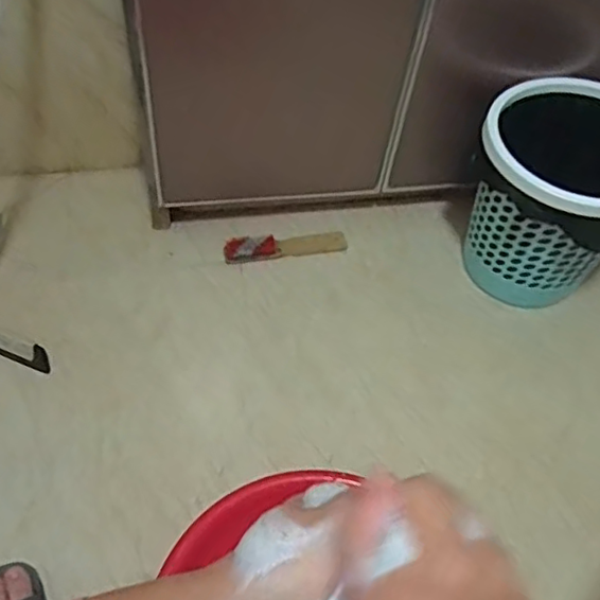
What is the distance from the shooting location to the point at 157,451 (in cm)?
90.5

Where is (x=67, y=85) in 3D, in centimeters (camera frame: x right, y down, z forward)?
(-38.8, -35.7, 107.6)

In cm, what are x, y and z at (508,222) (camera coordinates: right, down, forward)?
(30.0, -11.2, 96.6)

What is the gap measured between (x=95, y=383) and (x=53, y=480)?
155mm

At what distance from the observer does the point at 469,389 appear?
991 mm

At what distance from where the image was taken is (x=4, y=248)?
3.539 ft

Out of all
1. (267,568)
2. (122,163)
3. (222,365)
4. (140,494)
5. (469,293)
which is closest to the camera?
(267,568)

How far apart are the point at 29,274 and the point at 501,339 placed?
76.6 cm

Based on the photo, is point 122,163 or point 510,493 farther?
point 122,163

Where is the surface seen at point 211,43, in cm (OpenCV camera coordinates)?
(-12.6, -36.2, 93.0)

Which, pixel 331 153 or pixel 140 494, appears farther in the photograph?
pixel 331 153

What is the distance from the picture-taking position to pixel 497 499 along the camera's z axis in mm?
888

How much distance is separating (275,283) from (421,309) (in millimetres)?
241

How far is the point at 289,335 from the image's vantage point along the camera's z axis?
3.361 ft

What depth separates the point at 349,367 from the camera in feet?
3.276

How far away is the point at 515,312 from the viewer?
106.5cm

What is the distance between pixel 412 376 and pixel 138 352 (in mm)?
419

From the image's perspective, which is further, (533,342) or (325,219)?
(325,219)

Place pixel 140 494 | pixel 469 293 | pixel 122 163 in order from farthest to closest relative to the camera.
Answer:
pixel 122 163
pixel 469 293
pixel 140 494

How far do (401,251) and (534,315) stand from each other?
23.7 cm

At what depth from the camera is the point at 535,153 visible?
1034 mm

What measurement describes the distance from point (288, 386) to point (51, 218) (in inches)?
20.28

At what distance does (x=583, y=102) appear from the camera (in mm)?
998
